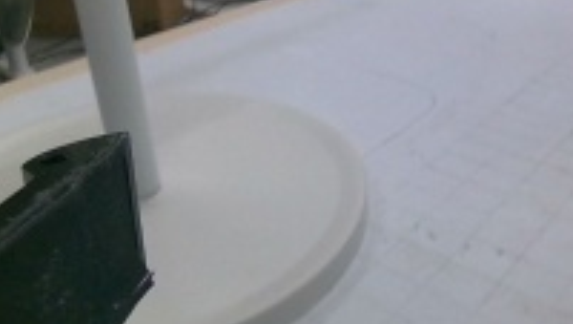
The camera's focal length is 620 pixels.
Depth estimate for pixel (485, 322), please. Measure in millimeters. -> About 225 mm from the camera.
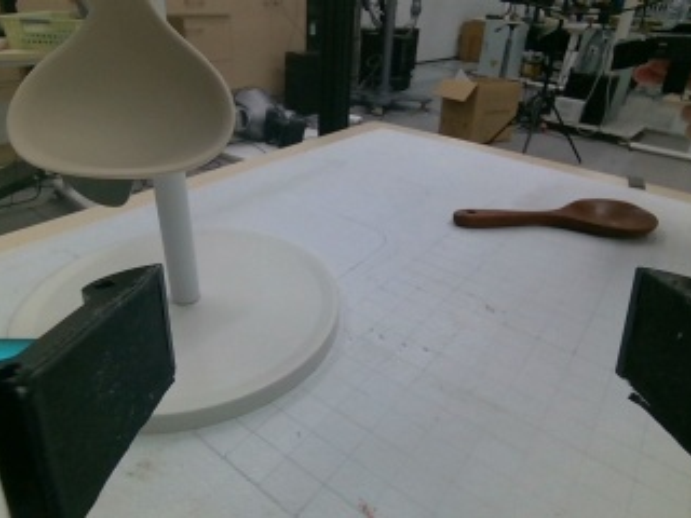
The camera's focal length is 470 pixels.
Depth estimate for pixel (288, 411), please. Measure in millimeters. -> About 255 mm from the camera.
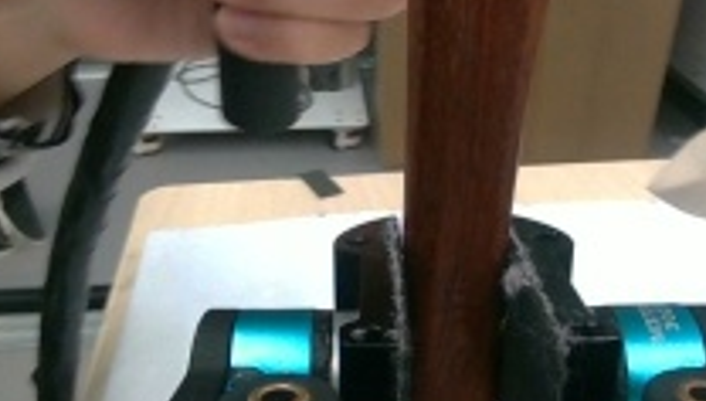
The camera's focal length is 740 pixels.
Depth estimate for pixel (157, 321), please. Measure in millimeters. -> About 432 mm from the camera.
